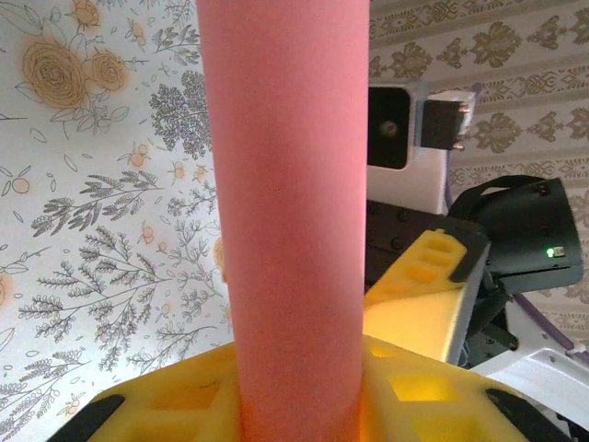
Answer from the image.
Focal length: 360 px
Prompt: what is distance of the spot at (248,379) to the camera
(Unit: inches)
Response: Close to 2.5in.

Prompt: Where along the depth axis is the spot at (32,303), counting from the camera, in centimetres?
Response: I'd estimate 21.7cm.

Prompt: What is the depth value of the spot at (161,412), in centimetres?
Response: Depth: 5.9cm.

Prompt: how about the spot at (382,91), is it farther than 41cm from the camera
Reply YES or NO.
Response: NO

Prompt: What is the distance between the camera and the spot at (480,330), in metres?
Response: Depth: 0.262m.

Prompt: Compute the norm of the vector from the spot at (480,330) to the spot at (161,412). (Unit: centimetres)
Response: Just about 26.2cm.

